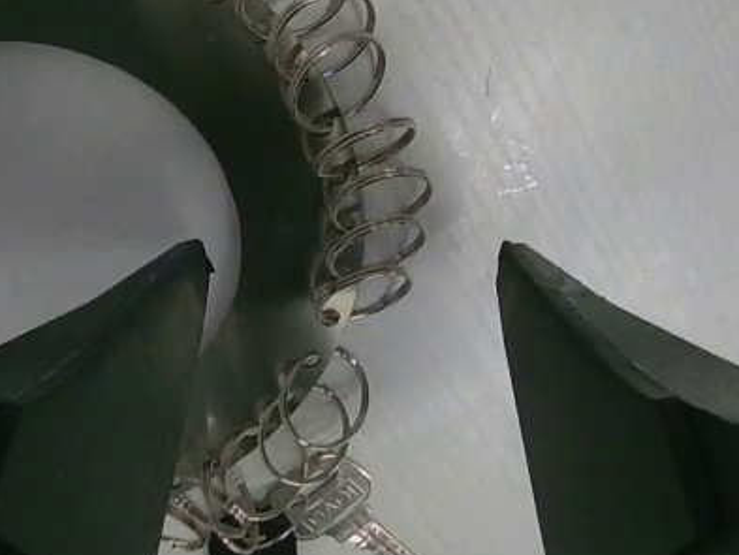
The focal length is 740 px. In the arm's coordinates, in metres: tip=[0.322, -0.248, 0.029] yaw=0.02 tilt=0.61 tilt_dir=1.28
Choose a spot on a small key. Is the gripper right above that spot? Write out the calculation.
Small key: at (335, 510)
Spot straight below the gripper: (339, 238)
Offset right in the image ≈ -0.001 m
Offset up in the image ≈ -0.075 m
Image right, in the arm's axes = (cos(yaw), sin(yaw)) = (cos(0.02), sin(0.02)) = (1.000, 0.020)
Image up, in the arm's axes = (-sin(yaw), cos(yaw)) = (-0.020, 1.000)
Move = offset right · image right + offset up · image up = -0.001 · (1.000, 0.020) + (-0.075) · (-0.020, 1.000) = (0.001, -0.075) m
Goal = tip + move = (0.322, -0.248) + (0.001, -0.075) = (0.323, -0.323) m
Length of the move = √(0.001² + (-0.075)²) = 0.075 m
Lined up (within 0.02 m)? 0.075 ≥ 0.02, so no
